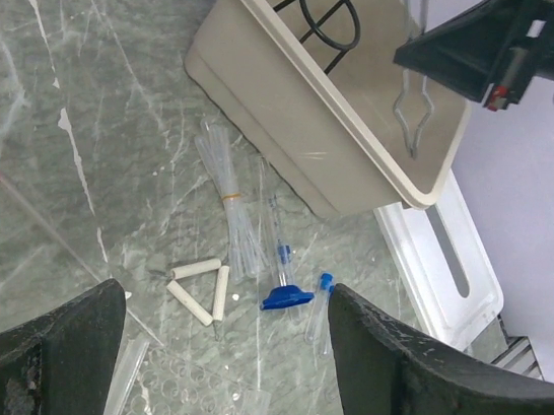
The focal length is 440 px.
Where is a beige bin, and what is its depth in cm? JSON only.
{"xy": [315, 118], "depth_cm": 40.2}
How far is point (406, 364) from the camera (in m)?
0.079
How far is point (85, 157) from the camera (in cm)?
39.0
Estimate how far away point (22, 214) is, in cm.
35.0
